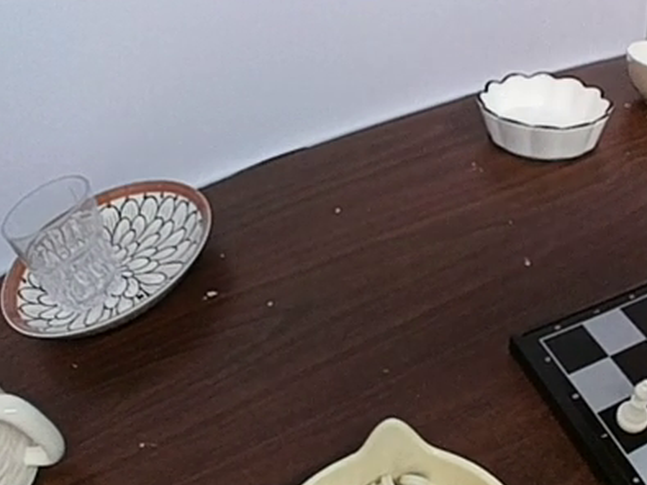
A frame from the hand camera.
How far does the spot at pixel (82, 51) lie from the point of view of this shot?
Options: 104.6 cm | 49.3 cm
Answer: 49.3 cm
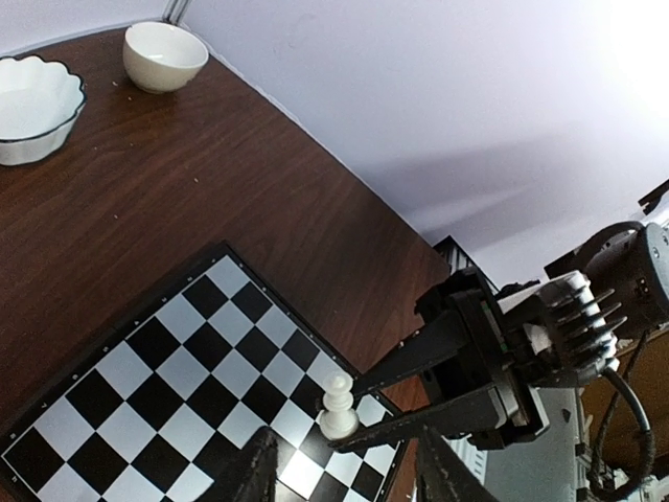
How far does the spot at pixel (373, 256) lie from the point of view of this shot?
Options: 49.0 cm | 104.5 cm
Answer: 49.0 cm
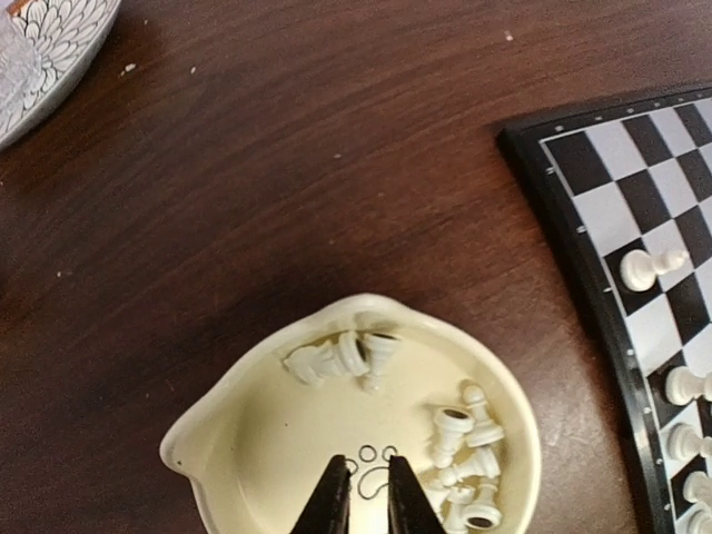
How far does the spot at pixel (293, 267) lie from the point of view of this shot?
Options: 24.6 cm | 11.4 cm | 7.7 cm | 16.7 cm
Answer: 16.7 cm
